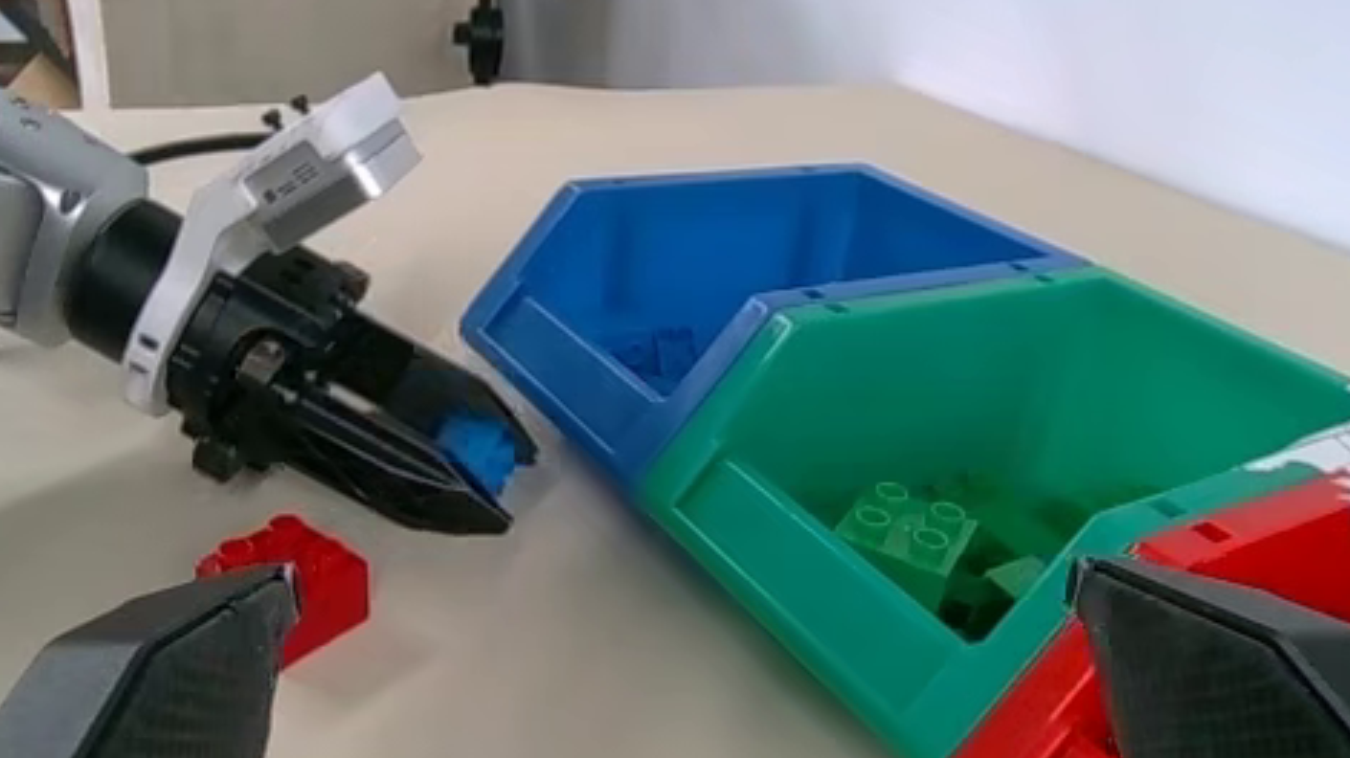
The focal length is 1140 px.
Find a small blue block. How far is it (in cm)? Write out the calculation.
Location: (475, 443)
Edge pixels: (451, 418), (510, 473)
Apparent size = √((510 - 451)² + (473 - 418)²) = 81 px
Real size ≈ 2.5 cm
Depth = focal length × real size / apparent size = 1140 × 2.5 / 81 = 35.2 cm
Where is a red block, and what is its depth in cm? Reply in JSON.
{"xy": [328, 572], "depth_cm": 29.0}
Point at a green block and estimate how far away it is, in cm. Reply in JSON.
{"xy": [1084, 391], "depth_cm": 37.9}
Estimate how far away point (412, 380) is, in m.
0.34
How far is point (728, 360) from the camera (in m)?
0.32
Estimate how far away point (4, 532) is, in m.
0.32
